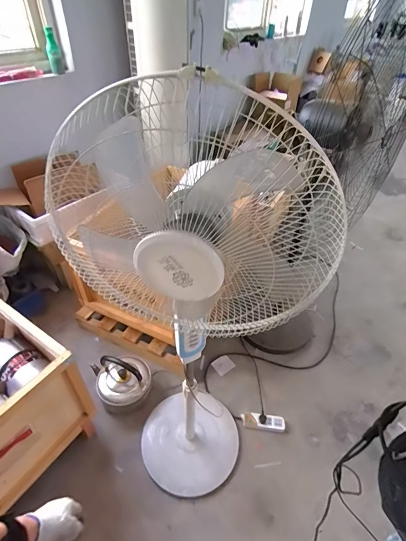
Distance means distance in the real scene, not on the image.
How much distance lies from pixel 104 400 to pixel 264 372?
78.8 centimetres

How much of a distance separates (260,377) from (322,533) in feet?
2.077

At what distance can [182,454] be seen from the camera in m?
1.262

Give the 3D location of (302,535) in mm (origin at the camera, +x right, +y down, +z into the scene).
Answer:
(356, 946, 1105)

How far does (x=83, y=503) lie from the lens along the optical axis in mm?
1155

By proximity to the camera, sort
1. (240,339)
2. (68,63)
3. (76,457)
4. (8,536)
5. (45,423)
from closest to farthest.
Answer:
(8,536)
(45,423)
(76,457)
(240,339)
(68,63)

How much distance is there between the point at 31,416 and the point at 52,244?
97.9 centimetres

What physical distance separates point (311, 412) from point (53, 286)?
176.4 centimetres

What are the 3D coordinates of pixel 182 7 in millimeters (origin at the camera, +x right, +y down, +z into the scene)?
(-140, -1816, 2144)

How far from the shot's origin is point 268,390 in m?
1.522

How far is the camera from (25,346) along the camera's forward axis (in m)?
1.153

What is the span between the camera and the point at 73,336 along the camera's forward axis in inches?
66.44

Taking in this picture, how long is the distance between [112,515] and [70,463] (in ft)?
0.838

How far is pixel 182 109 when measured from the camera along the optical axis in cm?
39.8

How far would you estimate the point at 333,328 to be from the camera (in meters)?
1.857

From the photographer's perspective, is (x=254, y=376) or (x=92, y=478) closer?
(x=92, y=478)

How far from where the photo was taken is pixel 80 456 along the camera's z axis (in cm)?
125.9

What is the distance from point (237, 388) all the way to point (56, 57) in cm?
224.8

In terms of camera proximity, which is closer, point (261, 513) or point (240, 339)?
point (261, 513)

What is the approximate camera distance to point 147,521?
1124 millimetres

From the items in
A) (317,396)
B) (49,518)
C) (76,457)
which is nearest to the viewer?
(49,518)

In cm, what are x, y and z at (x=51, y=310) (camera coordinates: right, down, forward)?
(-92.4, 24.5, 188.9)

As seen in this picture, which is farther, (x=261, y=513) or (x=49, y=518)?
(x=261, y=513)
